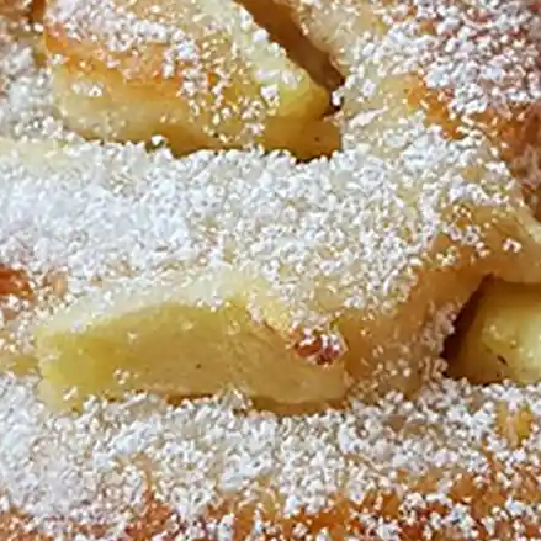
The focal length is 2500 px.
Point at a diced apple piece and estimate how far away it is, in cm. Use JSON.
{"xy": [187, 346], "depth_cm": 22.1}
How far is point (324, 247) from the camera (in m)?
0.23
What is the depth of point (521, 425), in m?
0.23
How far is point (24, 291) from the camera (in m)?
0.23
